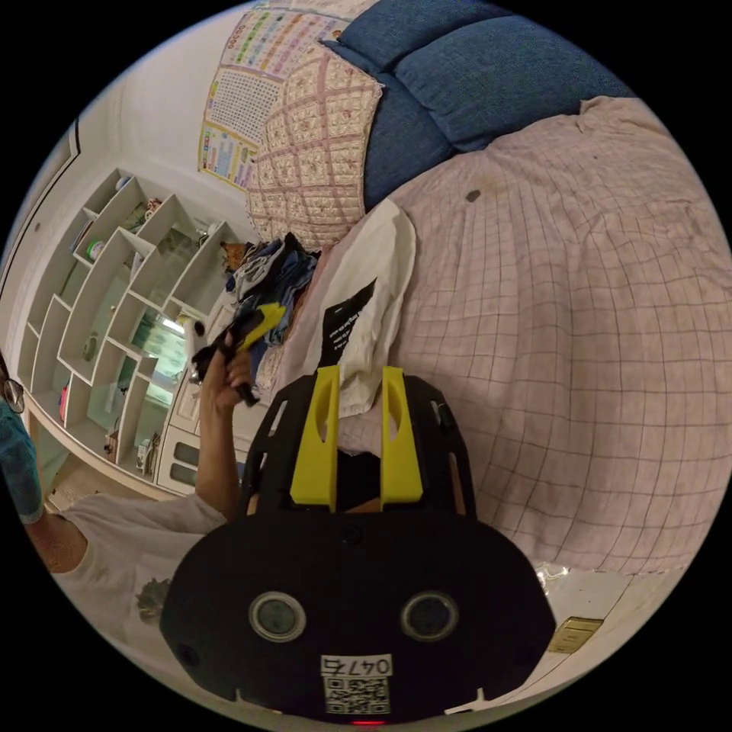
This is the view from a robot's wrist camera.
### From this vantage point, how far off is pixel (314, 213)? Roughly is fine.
0.83 m.

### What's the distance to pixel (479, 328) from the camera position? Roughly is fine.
0.22 m.

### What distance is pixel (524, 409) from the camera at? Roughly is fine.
0.15 m.

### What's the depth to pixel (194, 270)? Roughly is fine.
1.49 m.

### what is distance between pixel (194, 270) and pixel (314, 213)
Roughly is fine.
1.56 m.

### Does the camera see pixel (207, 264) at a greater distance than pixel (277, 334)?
Yep.

